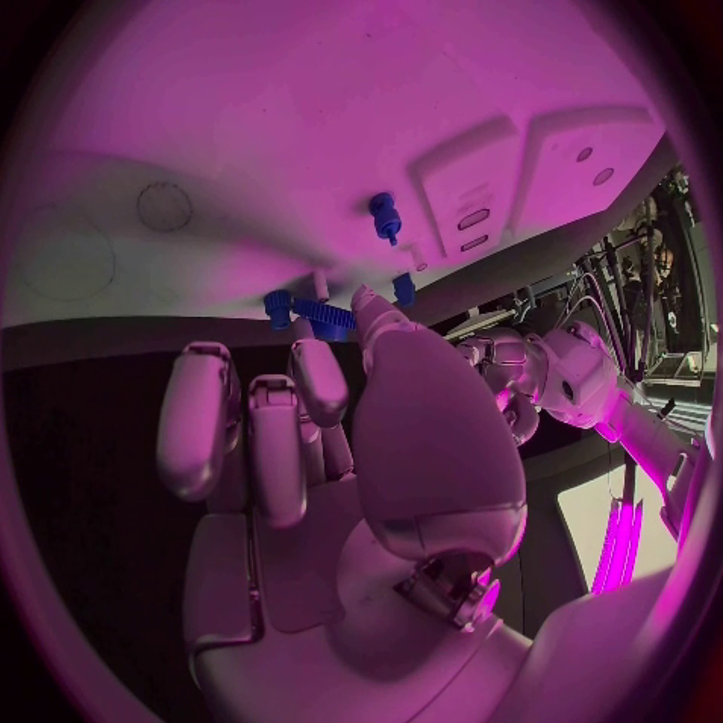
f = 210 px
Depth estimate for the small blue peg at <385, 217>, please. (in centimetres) About 8.9 centimetres.
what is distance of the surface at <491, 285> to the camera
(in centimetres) Its depth is about 33.6 centimetres.
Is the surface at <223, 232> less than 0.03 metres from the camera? No.
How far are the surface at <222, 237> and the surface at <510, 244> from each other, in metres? Looks like 0.254 metres.
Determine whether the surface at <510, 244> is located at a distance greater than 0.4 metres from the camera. No.
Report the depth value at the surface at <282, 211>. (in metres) The surface at <282, 211> sits about 0.079 metres away.
